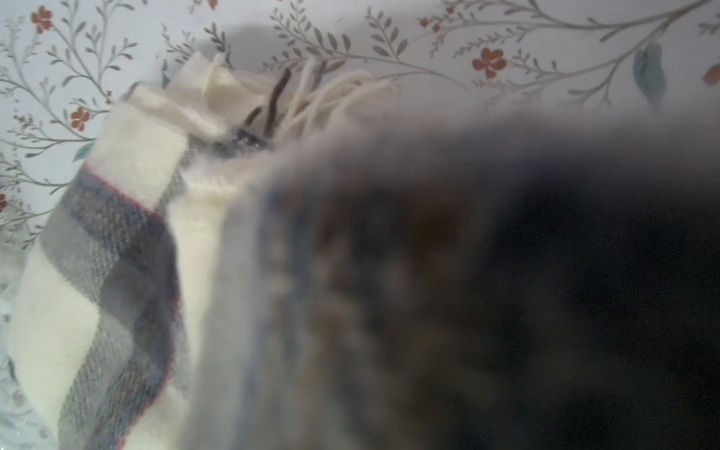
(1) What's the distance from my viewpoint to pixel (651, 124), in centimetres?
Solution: roughly 18.0 cm
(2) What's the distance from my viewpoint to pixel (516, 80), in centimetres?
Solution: roughly 18.5 cm
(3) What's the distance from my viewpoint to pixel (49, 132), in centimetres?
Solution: roughly 22.1 cm
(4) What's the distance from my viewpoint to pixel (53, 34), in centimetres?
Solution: roughly 22.5 cm
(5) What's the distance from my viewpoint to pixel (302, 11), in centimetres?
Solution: roughly 20.2 cm
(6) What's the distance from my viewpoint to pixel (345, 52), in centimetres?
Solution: roughly 19.7 cm
